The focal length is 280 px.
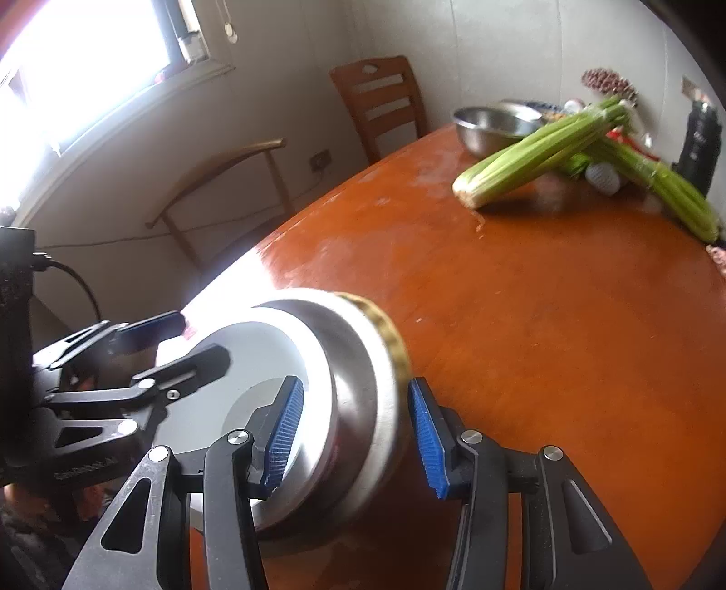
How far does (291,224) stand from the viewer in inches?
13.31

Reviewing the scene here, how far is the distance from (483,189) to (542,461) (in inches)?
10.97

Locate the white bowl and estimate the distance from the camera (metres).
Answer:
(254,344), 0.141 metres

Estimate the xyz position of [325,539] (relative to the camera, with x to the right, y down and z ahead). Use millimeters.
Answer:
(-13, 89, 81)

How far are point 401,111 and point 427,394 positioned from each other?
1.160 metres

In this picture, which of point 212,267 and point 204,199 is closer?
point 204,199

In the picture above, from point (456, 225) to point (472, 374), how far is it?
0.556ft

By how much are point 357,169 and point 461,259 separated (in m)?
1.193

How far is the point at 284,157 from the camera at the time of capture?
0.944m

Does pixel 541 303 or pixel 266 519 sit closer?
pixel 266 519

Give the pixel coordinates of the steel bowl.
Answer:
(358,363)

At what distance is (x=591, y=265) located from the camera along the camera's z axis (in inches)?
8.58

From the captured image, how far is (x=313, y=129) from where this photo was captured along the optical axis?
3.166 ft

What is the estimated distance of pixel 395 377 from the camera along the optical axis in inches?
4.46

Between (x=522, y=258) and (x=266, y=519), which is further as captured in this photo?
(x=522, y=258)

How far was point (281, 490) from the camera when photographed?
7.9 cm

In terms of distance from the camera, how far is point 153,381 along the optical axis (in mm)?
96

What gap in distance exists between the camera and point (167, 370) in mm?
106

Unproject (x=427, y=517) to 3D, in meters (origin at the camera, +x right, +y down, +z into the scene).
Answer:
(0.043, 0.128, 0.135)
